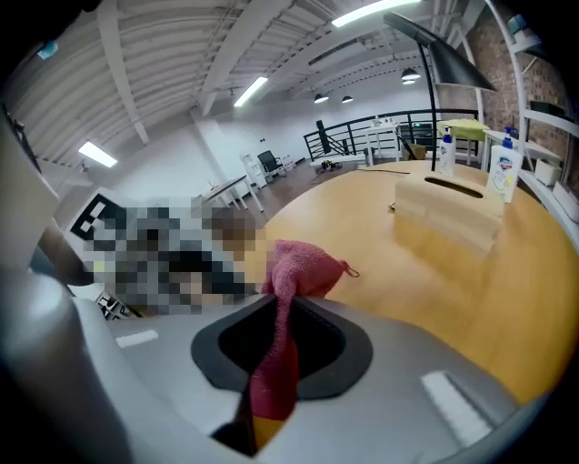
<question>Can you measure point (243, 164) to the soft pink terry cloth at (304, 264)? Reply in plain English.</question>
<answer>My estimate is 166.4 in.</answer>
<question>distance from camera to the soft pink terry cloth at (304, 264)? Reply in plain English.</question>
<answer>Roughly 4.5 in from the viewpoint.</answer>
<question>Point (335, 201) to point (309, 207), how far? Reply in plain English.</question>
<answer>approx 3.8 in</answer>
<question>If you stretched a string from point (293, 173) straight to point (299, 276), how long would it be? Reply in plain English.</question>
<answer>Just about 167.7 in.</answer>
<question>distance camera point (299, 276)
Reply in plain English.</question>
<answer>4.3 in or so.</answer>
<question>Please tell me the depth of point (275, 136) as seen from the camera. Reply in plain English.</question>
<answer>Its depth is about 155.2 in.</answer>
